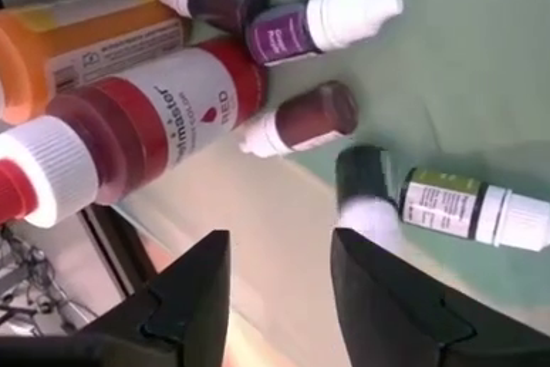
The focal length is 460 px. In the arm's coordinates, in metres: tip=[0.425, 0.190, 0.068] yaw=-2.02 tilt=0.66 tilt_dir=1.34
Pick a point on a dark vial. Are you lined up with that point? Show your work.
Dark vial: pixel (365, 182)
Where the gripper would land, going straight down: (384, 161)
Gap right in the picture ≈ -0.002 m
Gap up in the picture ≈ -0.004 m
Picture right, in the arm's axes = (cos(yaw), sin(yaw)) = (cos(-2.02), sin(-2.02)) = (-0.434, -0.901)
Picture up, in the arm's axes = (-sin(yaw), cos(yaw)) = (0.901, -0.434)
Move = gap right * picture right + gap up * picture up = -0.002 * (-0.434, -0.901) + (-0.004) * (0.901, -0.434) = (-0.003, 0.004) m
Goal = tip + move = (0.425, 0.190) + (-0.003, 0.004) = (0.422, 0.194) m
Length of the move = sqrt((-0.003)^2 + 0.004^2) = 0.005 m
Lined up (within 0.02 m)? 0.005 < 0.02, so yes
